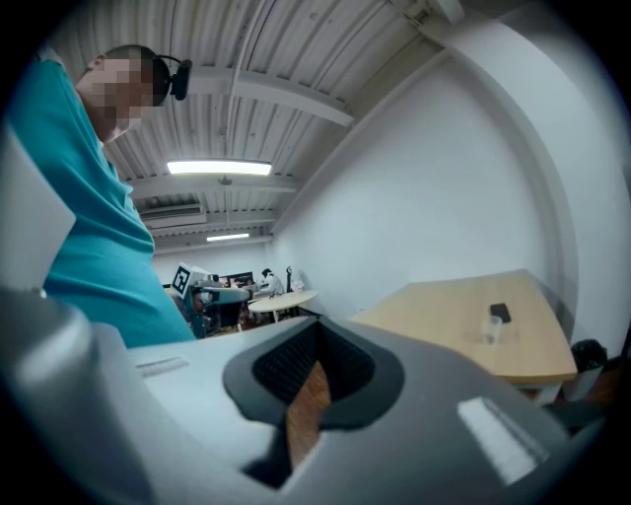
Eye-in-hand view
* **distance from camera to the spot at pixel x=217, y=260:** 4692 mm
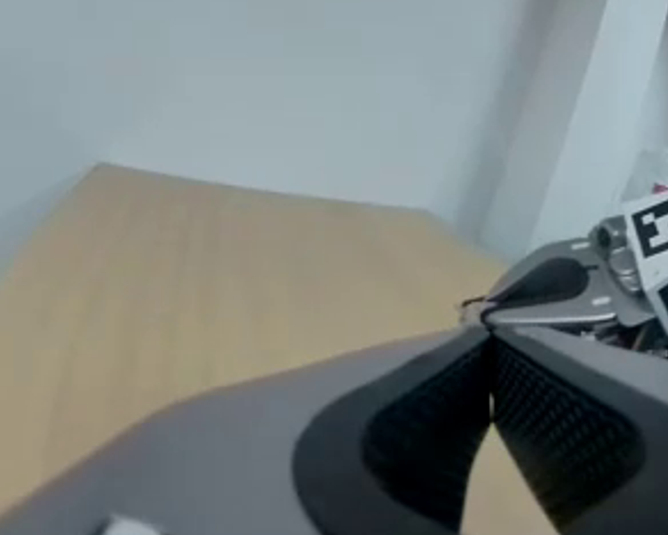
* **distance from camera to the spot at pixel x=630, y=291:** 184 mm
